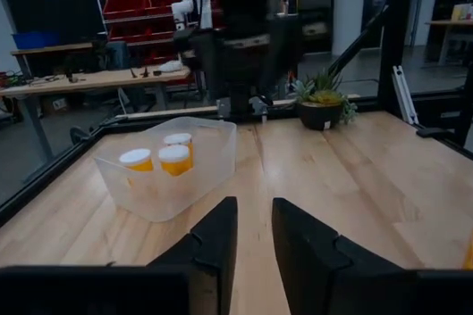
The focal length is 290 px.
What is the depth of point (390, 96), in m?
0.718
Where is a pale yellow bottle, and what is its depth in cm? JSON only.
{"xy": [173, 155], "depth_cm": 41.6}
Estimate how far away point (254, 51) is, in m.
0.330
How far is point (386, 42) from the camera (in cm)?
67.5
